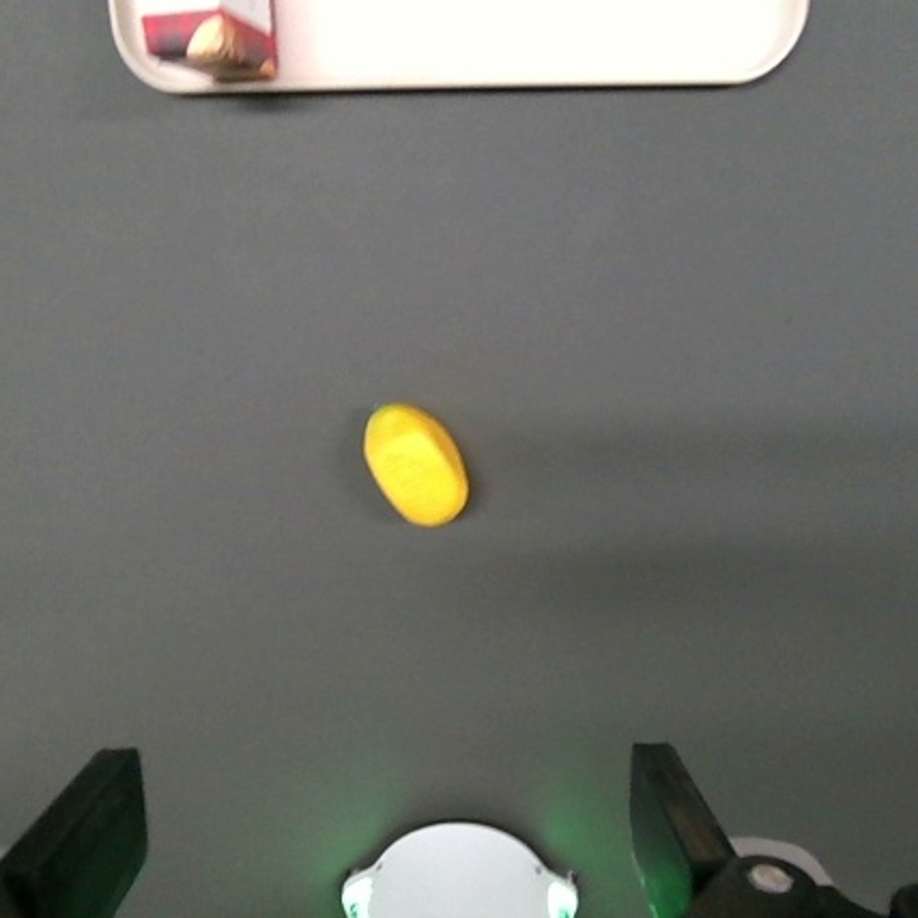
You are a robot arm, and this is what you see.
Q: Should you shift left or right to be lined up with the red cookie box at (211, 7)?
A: left
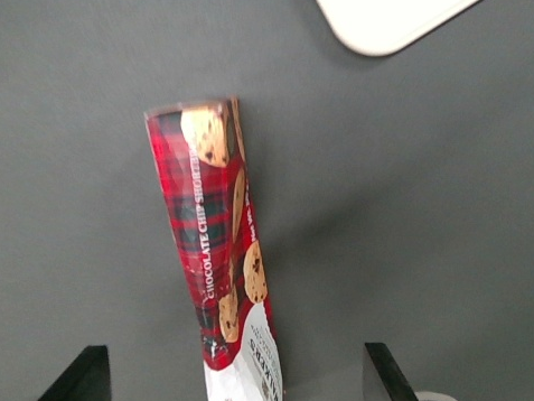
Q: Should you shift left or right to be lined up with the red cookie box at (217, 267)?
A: left
